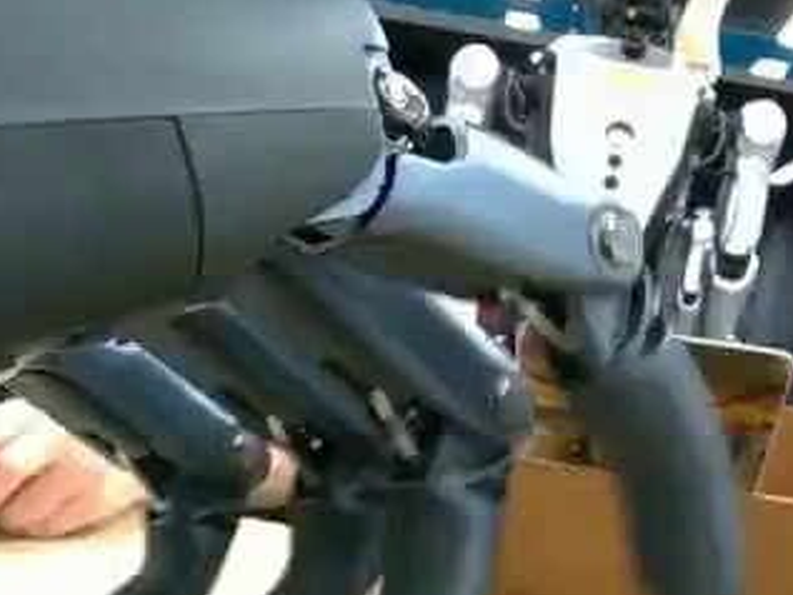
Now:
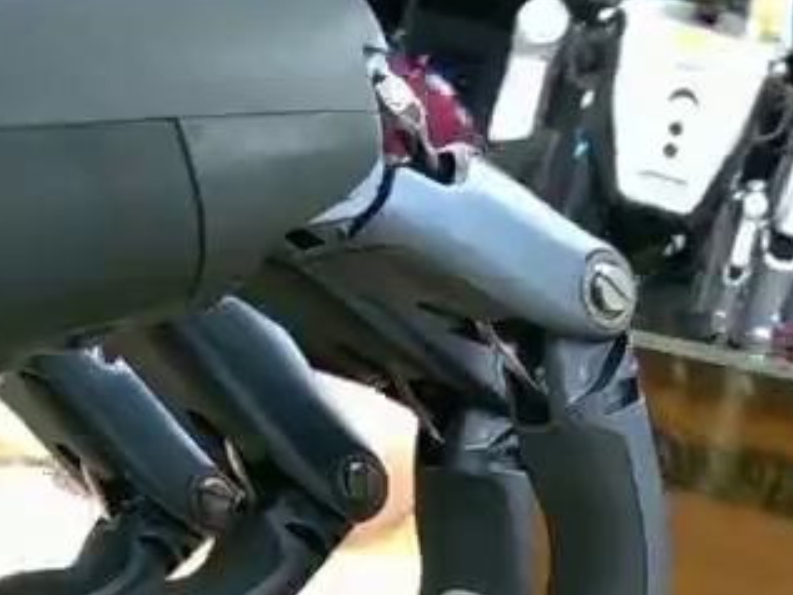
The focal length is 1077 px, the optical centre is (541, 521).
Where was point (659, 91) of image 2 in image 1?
[595, 125]
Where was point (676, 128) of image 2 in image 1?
[615, 160]
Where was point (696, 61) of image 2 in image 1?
[628, 94]
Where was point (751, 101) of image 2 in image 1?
[686, 128]
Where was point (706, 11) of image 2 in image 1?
[632, 46]
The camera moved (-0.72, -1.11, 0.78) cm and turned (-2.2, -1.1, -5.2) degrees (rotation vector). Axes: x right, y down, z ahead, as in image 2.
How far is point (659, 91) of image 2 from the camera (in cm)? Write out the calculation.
Same point in image 1: (595, 125)
Lens distortion: small
With the camera's turn undone = (595, 125) rotated by (2.2, 1.1, 5.2) degrees = (655, 84)
Disparity in y = 84 - 91 = -7 px, too small to triangulate
Depth by eye ≈ 188.0 cm
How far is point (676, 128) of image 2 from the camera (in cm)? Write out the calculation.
Same point in image 1: (615, 160)
Lens distortion: small
With the camera's turn undone = (615, 160) rotated by (2.2, 1.1, 5.2) degrees = (672, 122)
Disparity in y = 122 - 128 = -6 px, too small to triangulate
Depth by eye ≈ 188.9 cm
